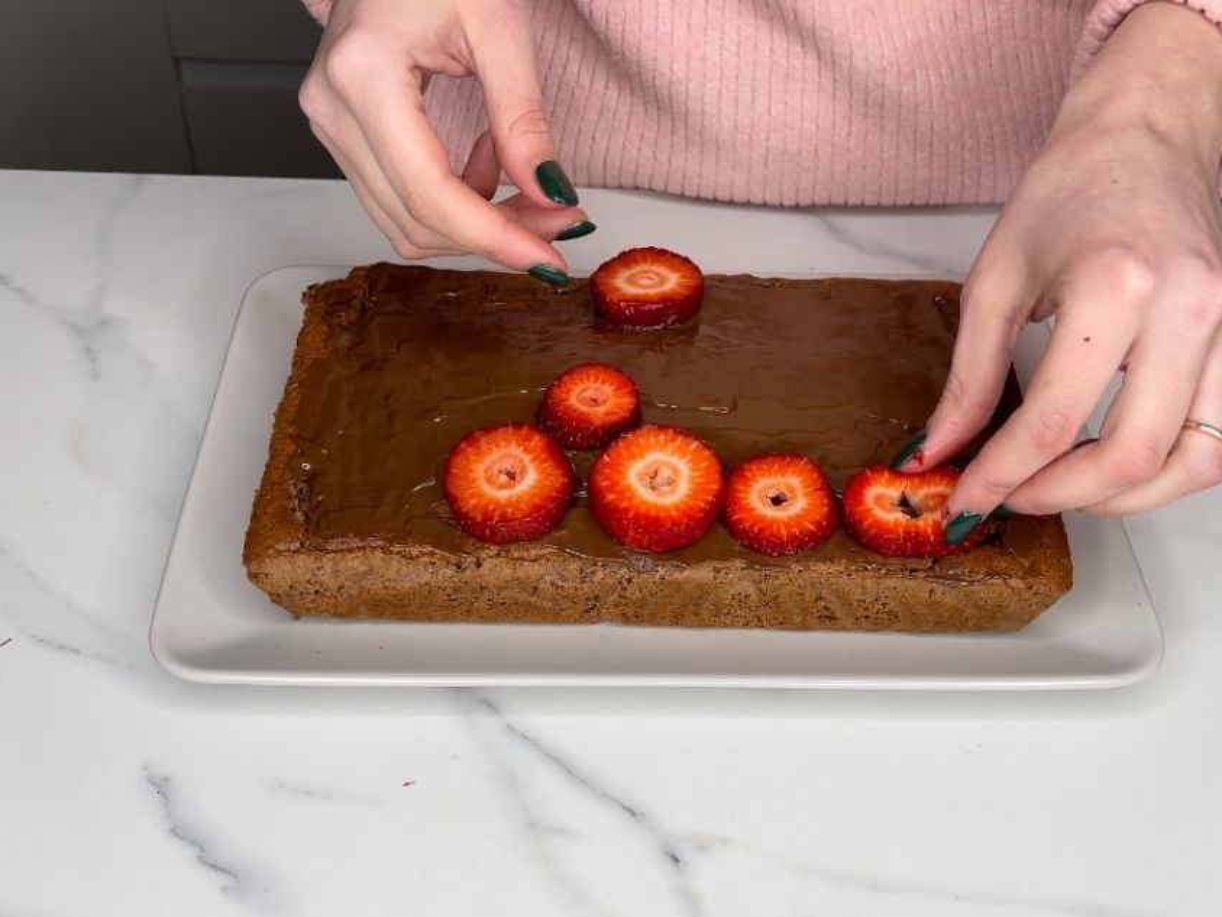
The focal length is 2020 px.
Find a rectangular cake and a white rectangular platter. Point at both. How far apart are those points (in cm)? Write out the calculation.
Rectangular cake: at (689, 377), depth: about 68.4 cm
White rectangular platter: at (572, 654), depth: about 62.7 cm
Gap across the image: about 9.7 cm
Depth gap = 68.4 - 62.7 = 5.7 cm
Distance = sqrt(gap across the image^2 + depth gap^2) = sqrt(9.7^2 + 5.7^2) = 11.3 cm
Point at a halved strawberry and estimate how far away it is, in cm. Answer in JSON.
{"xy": [904, 512], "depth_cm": 63.0}
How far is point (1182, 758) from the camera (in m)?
0.62
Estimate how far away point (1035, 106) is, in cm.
78.8
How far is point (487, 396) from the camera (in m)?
0.67
